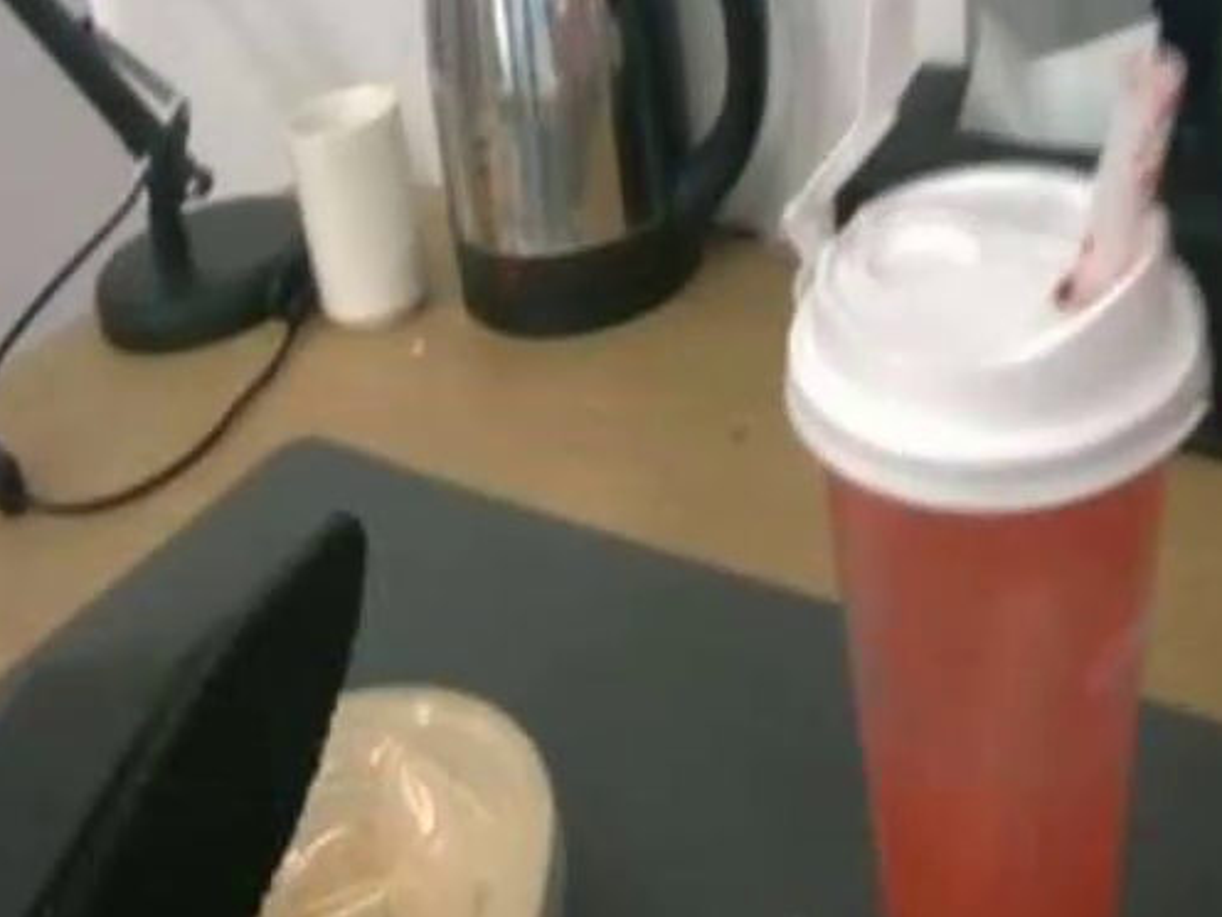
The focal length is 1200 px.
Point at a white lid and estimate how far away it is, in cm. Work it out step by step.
Pixel: (944, 383)
Edge pixels: (789, 338), (1205, 338)
Span in the image = 1205 − 789 = 416 px
Actual span ≈ 8.8 cm
Distance = focal length × actual span / span in the image = 1200 × 8.8 / 416 = 25.4 cm
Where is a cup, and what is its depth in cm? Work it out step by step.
Pixel: (346, 136)
Edge pixels: (302, 216), (411, 197)
Span in the image = √((411 − 302)² + (216 − 197)²) = 111 px
Actual span ≈ 6.5 cm
Distance = focal length × actual span / span in the image = 1200 × 6.5 / 111 = 70.3 cm
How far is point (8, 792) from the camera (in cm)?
8.3
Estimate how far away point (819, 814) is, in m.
0.422
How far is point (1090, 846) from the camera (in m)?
0.286
